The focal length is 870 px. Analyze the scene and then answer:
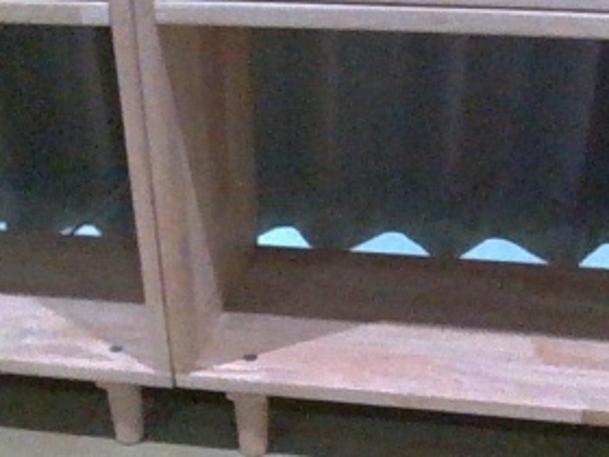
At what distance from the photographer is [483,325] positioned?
930 mm

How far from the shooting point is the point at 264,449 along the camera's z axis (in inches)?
34.13

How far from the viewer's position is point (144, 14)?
2.274 feet

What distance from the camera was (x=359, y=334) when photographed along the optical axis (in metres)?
0.926

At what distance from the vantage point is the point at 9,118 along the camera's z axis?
101.8 centimetres

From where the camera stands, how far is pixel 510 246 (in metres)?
1.025

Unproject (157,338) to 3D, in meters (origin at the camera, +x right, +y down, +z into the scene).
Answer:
(-0.149, 0.113, 0.883)

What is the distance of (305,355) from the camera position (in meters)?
0.898

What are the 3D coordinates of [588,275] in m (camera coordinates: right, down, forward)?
(0.332, 0.055, 1.003)

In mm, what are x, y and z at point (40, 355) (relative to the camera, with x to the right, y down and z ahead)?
(-274, 133, 901)

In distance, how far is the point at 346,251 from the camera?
3.429 feet

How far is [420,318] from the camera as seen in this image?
0.942 meters
